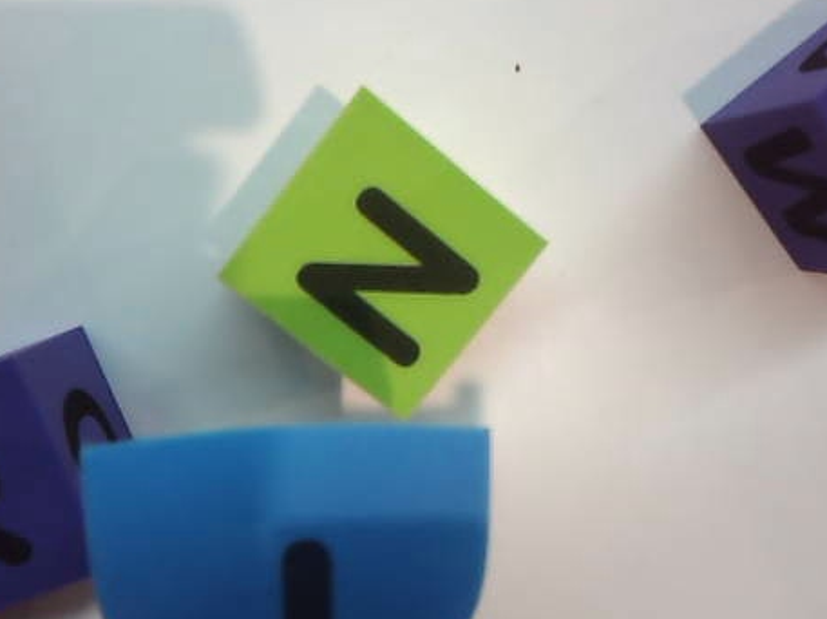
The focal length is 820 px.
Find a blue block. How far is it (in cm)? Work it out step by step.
Pixel: (283, 567)
Opposite edges: (102, 603), (475, 603)
Apparent size = 475 - 102 = 373 px
Actual size: about 4.4 cm
Depth = focal length * actual size / apparent size = 820 * 4.4 / 373 = 9.7 cm
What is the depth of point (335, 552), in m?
0.099
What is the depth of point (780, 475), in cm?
24.0
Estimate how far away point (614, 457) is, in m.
0.235
